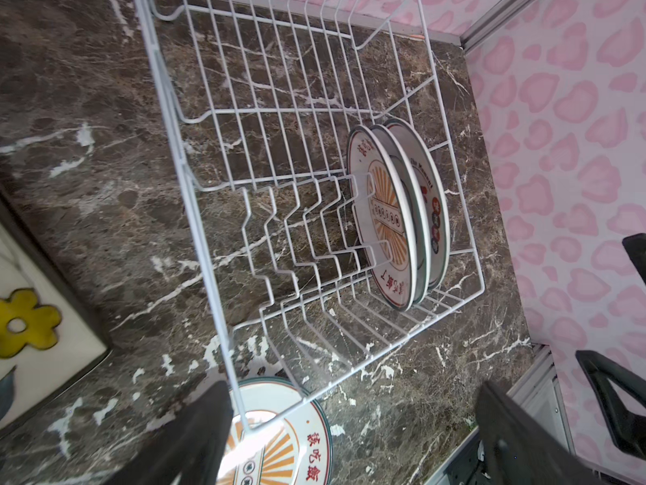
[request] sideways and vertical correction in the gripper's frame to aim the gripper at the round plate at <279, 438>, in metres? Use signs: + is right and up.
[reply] [-0.086, -0.249]
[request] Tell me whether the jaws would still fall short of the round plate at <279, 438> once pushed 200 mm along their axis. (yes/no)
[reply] No
